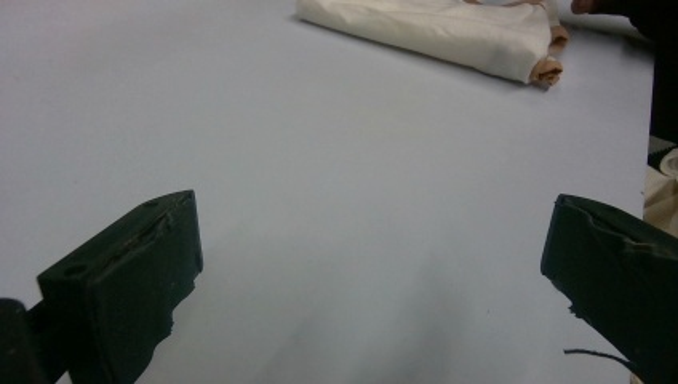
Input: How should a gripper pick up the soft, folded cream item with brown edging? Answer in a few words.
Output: Pinch a fold gently
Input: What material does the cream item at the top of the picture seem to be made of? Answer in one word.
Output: Fabric
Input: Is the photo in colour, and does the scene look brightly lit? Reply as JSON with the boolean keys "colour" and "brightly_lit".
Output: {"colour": true, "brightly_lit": false}
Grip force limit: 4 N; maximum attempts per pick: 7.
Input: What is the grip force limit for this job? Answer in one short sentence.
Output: The grip force limit is 4 N.
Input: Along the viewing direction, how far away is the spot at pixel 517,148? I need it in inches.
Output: It's 8.5in away.
